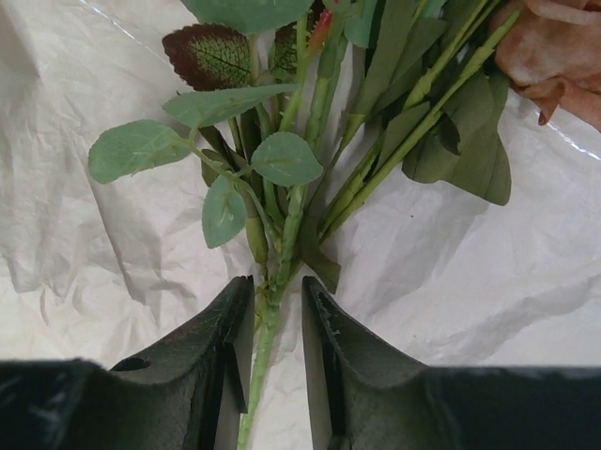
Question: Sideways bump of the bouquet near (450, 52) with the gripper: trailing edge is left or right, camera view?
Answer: Left.

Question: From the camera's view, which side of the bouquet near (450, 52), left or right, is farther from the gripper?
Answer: Right.

